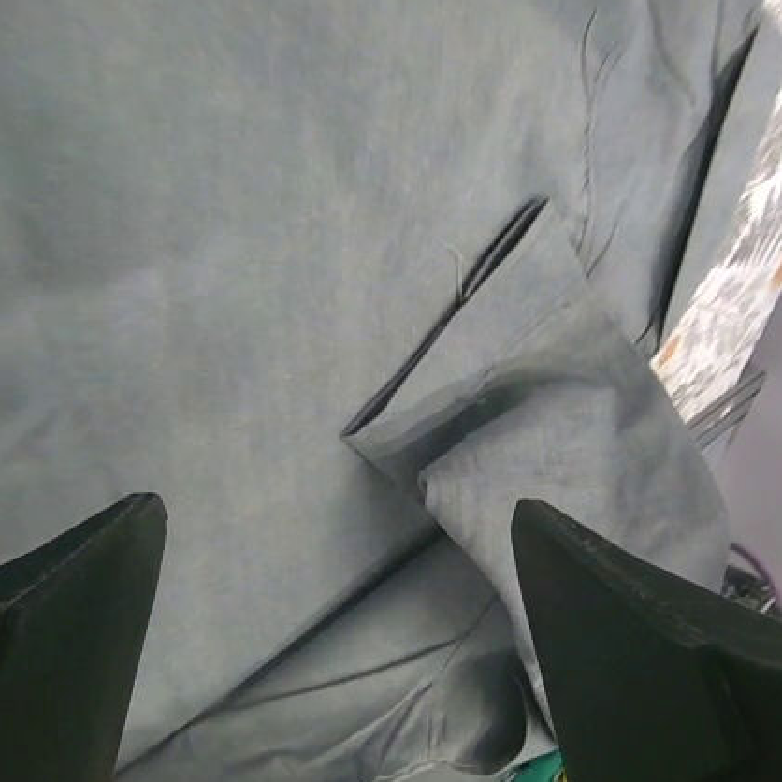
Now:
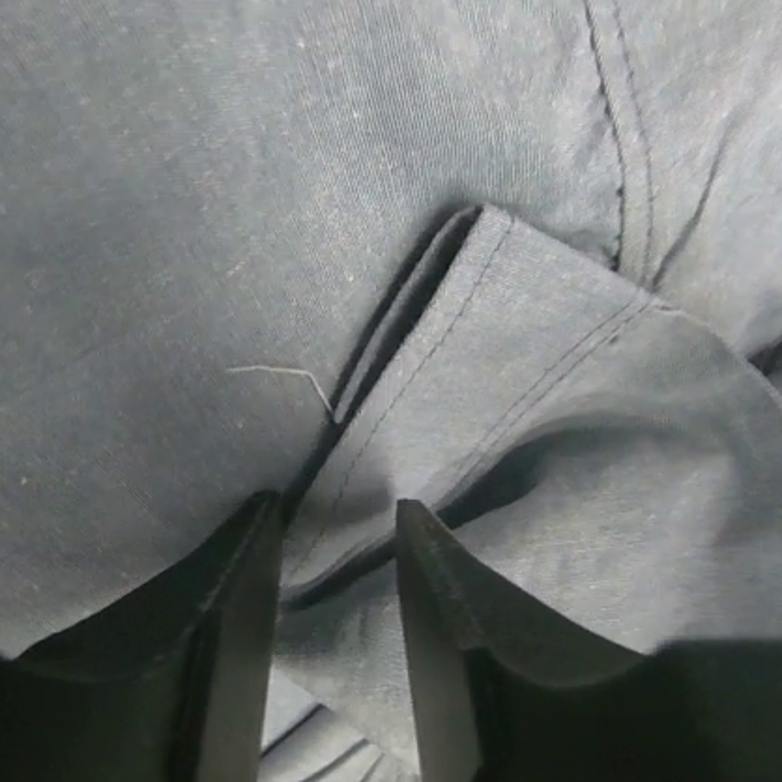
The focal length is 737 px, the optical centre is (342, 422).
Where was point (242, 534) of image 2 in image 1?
on the gripper
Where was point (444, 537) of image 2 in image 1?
on the gripper
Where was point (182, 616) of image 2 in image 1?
on the gripper
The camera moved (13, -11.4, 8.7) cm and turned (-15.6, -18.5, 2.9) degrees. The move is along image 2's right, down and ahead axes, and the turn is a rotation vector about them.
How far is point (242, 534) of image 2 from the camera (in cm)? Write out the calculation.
Same point in image 1: it moves with the camera, so can't triangulate
Estimated depth ~ 11.6 cm
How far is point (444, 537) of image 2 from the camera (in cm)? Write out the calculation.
Same point in image 1: it moves with the camera, so can't triangulate
Estimated depth ~ 11.5 cm
